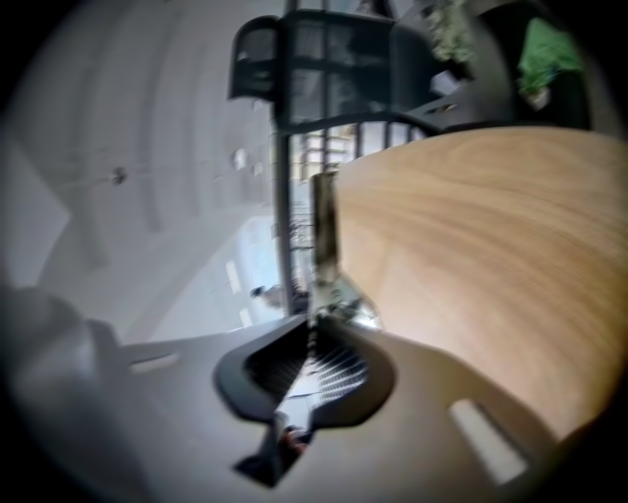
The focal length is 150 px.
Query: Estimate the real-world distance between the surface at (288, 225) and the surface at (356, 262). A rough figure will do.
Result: I get 0.40 m.
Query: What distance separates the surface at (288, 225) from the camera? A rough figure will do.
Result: 0.74 m.
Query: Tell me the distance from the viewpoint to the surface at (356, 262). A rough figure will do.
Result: It's 0.48 m away.
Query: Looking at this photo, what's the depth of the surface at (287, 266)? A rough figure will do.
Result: 0.82 m, roughly.
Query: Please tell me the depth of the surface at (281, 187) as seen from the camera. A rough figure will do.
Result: Close to 0.66 m.
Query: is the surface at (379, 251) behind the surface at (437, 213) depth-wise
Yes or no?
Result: yes
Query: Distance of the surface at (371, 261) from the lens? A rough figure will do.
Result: Approximately 0.39 m.
